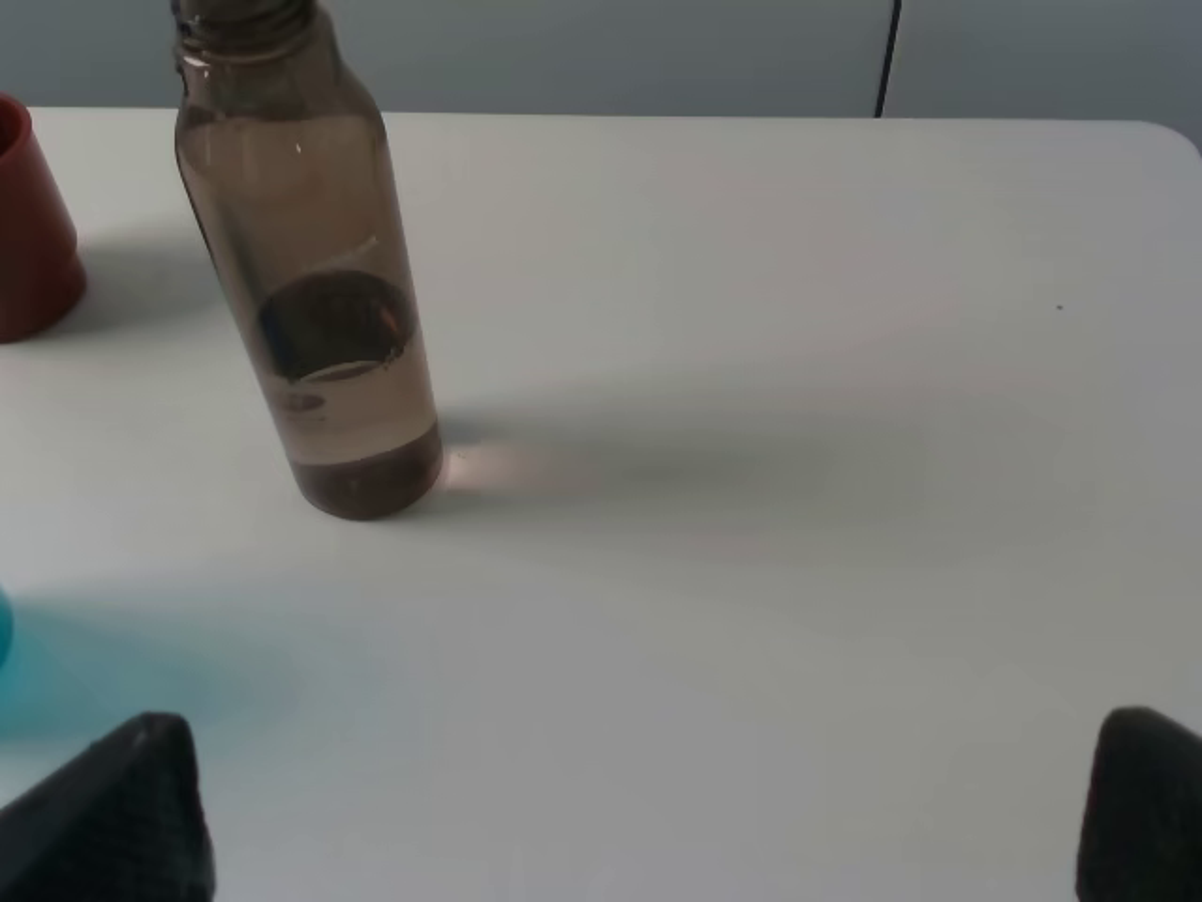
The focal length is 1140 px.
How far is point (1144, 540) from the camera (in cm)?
44.7
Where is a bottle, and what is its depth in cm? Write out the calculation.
Position in the image: (282, 141)
Opposite edges: (216, 269), (402, 236)
Apparent size = sqrt((402 - 216)**2 + (269 - 236)**2) = 189 px
Real size ~ 5.9 cm
Distance = focal length * real size / apparent size = 1140 * 5.9 / 189 = 35.6 cm
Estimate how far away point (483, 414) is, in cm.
49.5
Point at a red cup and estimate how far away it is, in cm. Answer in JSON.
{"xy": [44, 280], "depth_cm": 51.7}
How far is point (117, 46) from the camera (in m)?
0.77
